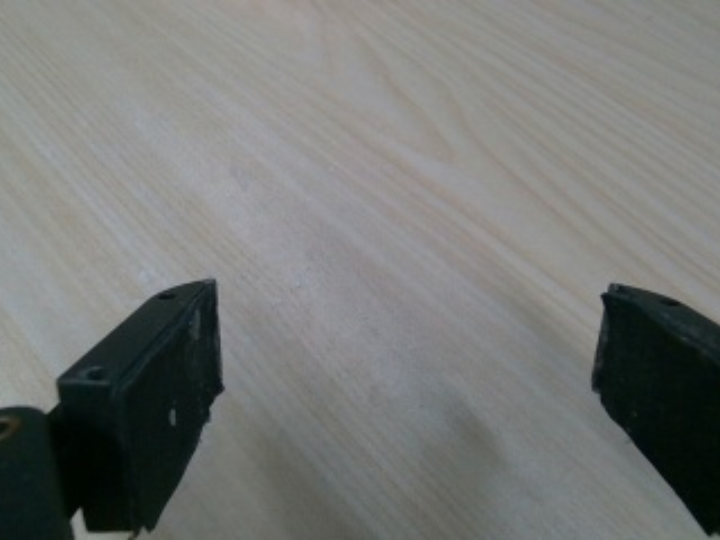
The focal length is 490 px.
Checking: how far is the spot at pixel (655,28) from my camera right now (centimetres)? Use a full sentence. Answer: In this image, the depth of the spot at pixel (655,28) is roughly 22.2cm.
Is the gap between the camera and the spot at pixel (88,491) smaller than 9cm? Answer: Yep.
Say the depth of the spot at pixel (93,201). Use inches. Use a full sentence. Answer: The range from the camera to the spot at pixel (93,201) is 5.5in.
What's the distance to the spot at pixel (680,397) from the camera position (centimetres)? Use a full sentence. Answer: The camera is separated from the spot at pixel (680,397) by 7.8cm.
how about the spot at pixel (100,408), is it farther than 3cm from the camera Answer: Yep.
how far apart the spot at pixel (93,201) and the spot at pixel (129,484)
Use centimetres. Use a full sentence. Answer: The spot at pixel (129,484) lies at a distance from the spot at pixel (93,201) of about 10.2cm.
